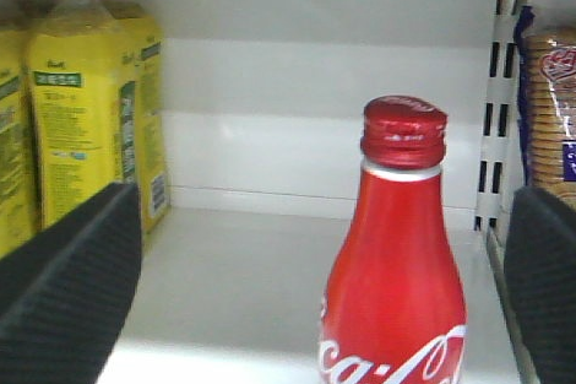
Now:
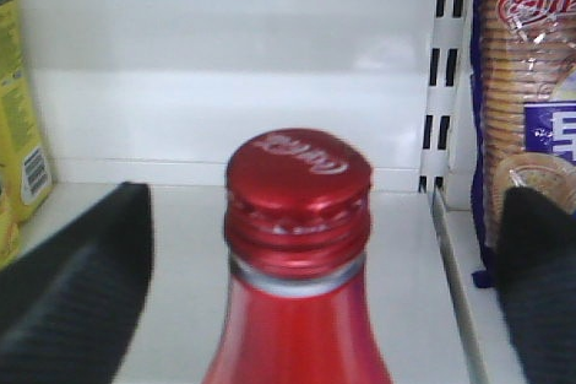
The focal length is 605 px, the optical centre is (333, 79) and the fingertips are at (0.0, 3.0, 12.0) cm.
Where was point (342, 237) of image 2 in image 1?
[428, 146]
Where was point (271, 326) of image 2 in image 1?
[386, 198]
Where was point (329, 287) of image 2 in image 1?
[419, 178]
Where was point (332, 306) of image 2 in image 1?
[421, 192]
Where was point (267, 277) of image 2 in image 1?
[386, 168]
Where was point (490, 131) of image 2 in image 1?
[536, 167]
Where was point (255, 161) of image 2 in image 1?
[379, 105]
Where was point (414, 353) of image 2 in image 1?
[470, 346]
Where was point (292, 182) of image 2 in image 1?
[402, 112]
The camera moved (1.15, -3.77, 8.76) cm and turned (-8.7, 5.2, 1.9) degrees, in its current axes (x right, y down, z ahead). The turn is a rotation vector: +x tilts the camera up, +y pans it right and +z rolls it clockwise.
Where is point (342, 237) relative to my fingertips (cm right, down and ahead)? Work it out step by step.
Same point in image 1: (428, 146)
Lens distortion: small
Corrected for the turn = (428, 146) rotated by (8.7, -5.2, -1.9) degrees = (373, 51)
Disparity in y = 51 − 237 = -186 px
Pixels from centre = 51 − 79 = -28 px
Depth = (focal length × move down − pixels from centre × move ahead) / disparity = (605 × (-3.77) − (-28) × 8.76) / (-186) = (-2280.85 − (-245.28)) / (-186) = -2035.57 / (-186) = 10.9 cm
Right of the camera = (x − centre x) × depth / focal length = (342 − 333) × 10.9 / 605 = 0.2 cm
Down from the camera = (y − centre y) × depth / focal length = (237 − 79) × 10.9 / 605 = 2.8 cm
From the fingertips = (right, down, depth) − fingertips = (0.2, 2.8, 10.9) − (0.0, 3.0, 12.0) = (0.2, -0.2, -1.1) cm
Between the fingers? yes
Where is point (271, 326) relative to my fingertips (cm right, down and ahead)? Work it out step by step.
Same point in image 1: (386, 198)
Lens distortion: small
Corrected for the turn = (386, 198) rotated by (8.7, -5.2, -1.9) degrees = (333, 103)
Disparity in y = 103 − 326 = -223 px
Pixels from centre = 103 − 79 = 24 px
Depth = (focal length × move down − pixels from centre × move ahead) / disparity = (605 × (-3.77) − 24 × 8.76) / (-223) = (-2280.85 − 210.24) / (-223) = -2491.09 / (-223) = 11.2 cm
Right of the camera = (x − centre x) × depth / focal length = (271 − 333) × 11.2 / 605 = -1.1 cm
Down from the camera = (y − centre y) × depth / focal length = (326 − 79) × 11.2 / 605 = 4.6 cm
From the fingertips = (right, down, depth) − fingertips = (-1.1, 4.6, 11.2) − (0.0, 3.0, 12.0) = (-1.1, 1.6, -0.8) cm
Between the fingers? maybe
